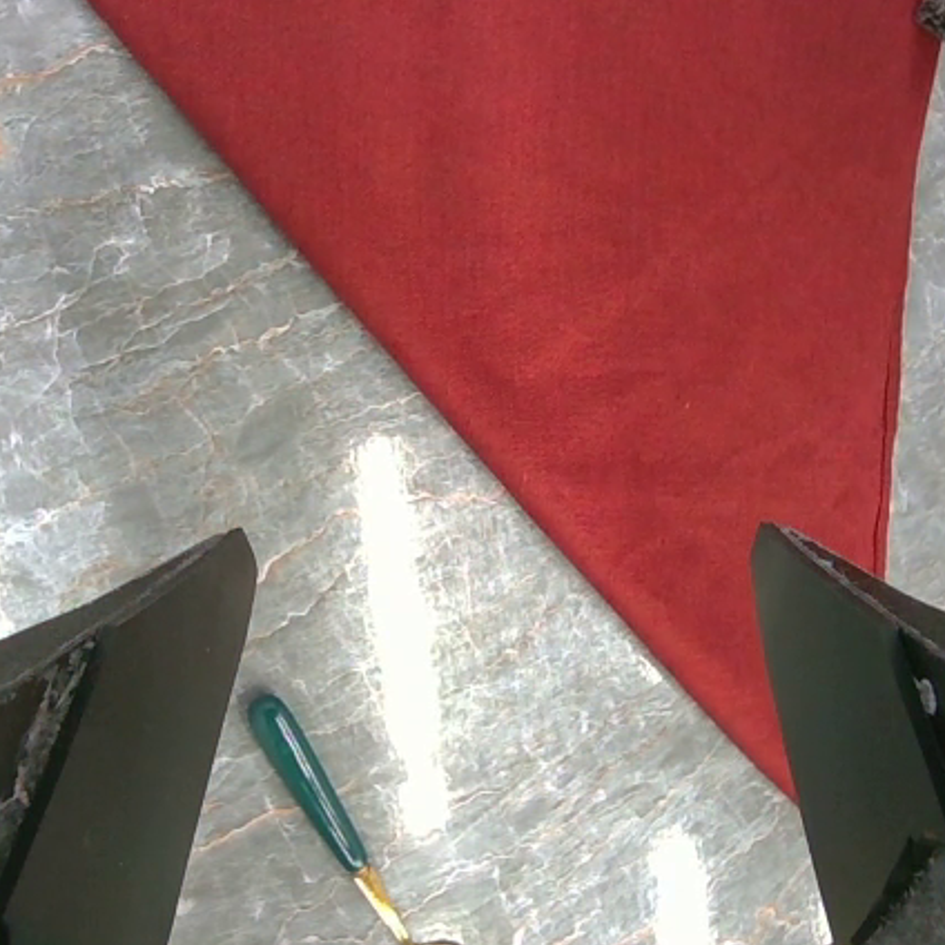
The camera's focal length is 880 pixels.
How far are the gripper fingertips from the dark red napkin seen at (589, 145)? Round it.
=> 27 cm.
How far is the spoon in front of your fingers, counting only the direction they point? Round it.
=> 4 cm.
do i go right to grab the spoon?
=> No.
